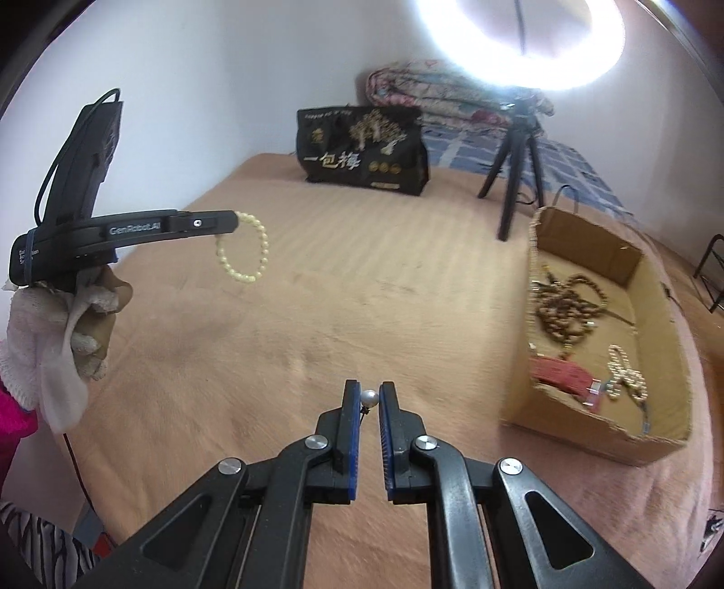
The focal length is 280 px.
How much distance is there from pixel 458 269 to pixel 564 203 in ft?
1.168

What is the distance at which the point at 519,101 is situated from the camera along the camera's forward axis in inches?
9.46

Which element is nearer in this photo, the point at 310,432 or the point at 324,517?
the point at 324,517

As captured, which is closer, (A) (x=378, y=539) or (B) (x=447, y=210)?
(A) (x=378, y=539)

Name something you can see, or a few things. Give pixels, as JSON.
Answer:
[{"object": "open cardboard box", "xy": [660, 290]}, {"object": "small pearl", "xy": [369, 397]}, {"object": "pale bead bracelet", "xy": [244, 253]}]

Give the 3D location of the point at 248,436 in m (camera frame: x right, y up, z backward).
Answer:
(-0.087, -0.090, -0.181)

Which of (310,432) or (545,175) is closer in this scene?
(310,432)

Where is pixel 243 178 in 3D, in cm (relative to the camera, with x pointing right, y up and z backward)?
(-27.5, 31.0, -53.7)

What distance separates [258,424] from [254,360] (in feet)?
0.193

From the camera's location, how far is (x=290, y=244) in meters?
0.339

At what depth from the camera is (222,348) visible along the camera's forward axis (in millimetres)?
237

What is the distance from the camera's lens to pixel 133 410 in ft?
0.627

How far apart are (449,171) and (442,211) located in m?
0.189

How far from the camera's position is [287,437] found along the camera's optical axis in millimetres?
180

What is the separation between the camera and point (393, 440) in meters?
0.081

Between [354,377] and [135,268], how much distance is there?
0.420m

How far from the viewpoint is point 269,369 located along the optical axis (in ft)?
0.721

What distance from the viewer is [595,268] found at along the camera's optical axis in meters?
0.265
